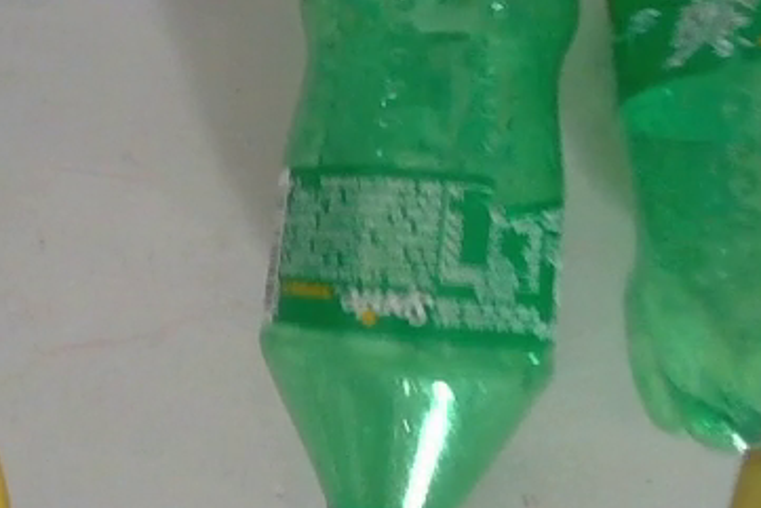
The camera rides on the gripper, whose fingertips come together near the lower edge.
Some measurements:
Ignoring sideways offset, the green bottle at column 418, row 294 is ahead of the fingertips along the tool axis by 0.055 metres.
